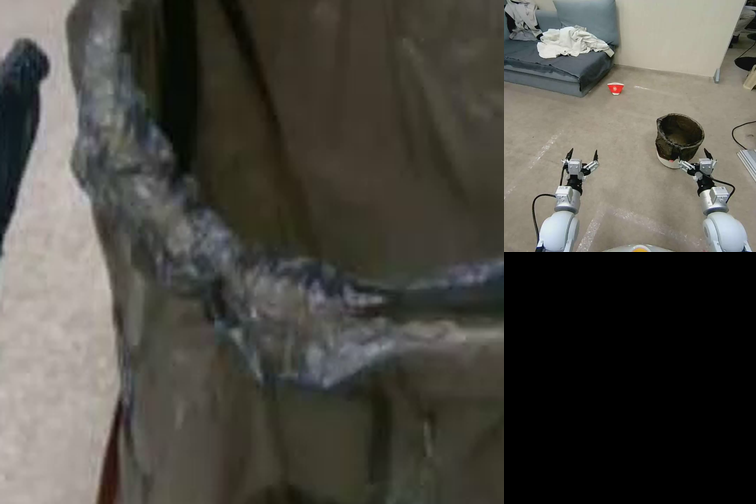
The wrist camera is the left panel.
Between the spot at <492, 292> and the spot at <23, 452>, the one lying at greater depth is the spot at <23, 452>.
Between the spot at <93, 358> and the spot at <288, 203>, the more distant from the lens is the spot at <93, 358>.
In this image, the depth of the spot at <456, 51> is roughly 43.0 cm.
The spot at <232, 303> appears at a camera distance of 22.5 cm.
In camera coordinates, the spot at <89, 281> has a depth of 63.2 cm.
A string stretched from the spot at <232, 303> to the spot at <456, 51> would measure 24.9 cm.
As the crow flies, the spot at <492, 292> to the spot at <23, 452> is 36.6 cm.
